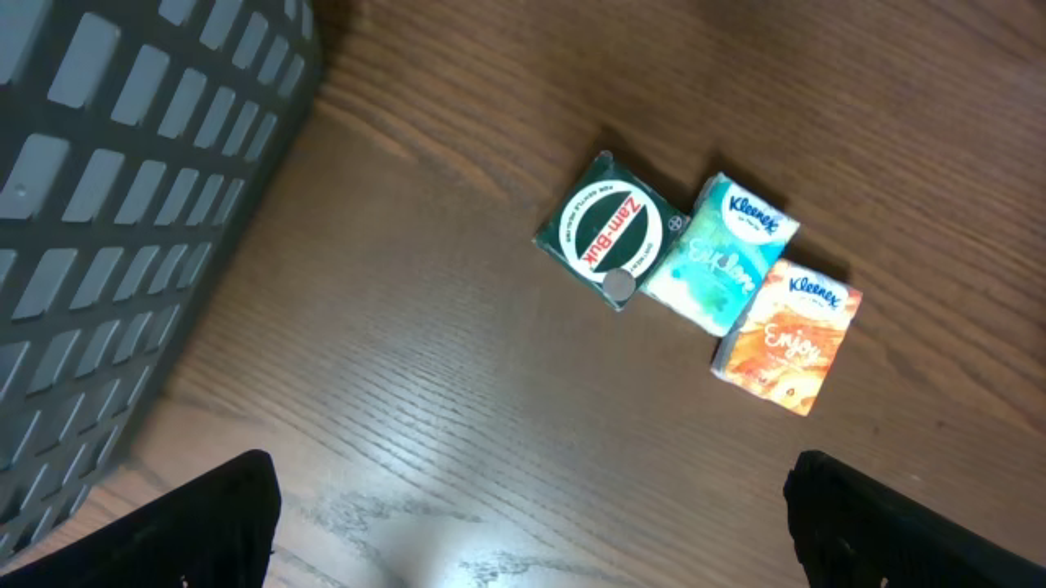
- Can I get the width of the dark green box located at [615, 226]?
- Maybe 5.9 centimetres.
